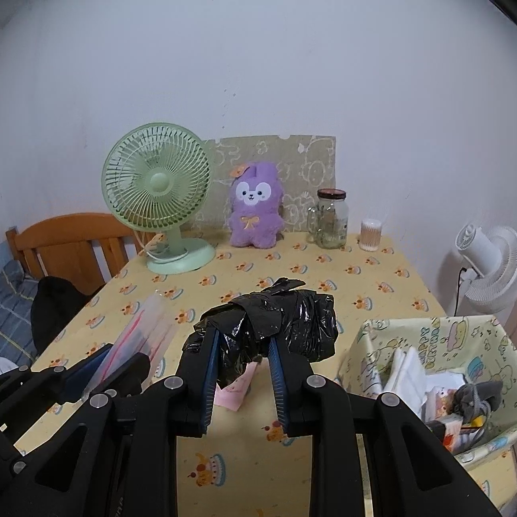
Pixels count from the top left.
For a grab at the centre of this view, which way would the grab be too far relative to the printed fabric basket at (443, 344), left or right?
left
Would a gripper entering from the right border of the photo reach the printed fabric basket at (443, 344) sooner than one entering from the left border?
yes
